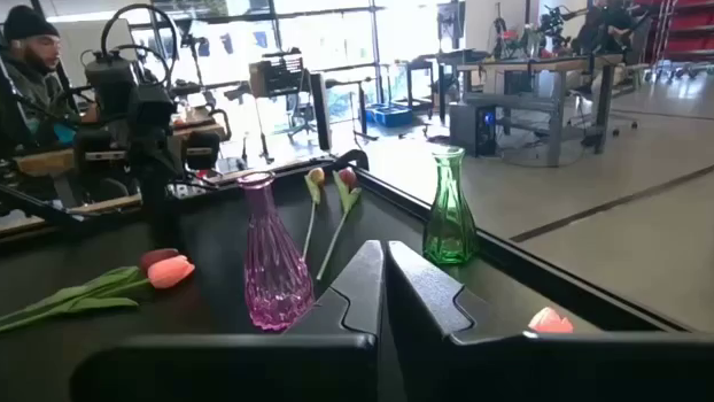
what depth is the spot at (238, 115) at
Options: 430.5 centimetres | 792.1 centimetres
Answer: 430.5 centimetres
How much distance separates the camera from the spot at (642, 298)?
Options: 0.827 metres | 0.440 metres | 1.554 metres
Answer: 1.554 metres
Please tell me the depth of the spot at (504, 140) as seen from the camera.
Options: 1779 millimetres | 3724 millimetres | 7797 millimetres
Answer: 3724 millimetres
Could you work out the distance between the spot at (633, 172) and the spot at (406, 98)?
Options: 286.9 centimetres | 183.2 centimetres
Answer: 286.9 centimetres
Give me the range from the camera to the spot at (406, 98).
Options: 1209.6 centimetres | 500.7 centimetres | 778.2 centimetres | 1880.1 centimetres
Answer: 500.7 centimetres
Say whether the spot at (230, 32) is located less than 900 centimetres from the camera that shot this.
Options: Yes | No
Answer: Yes
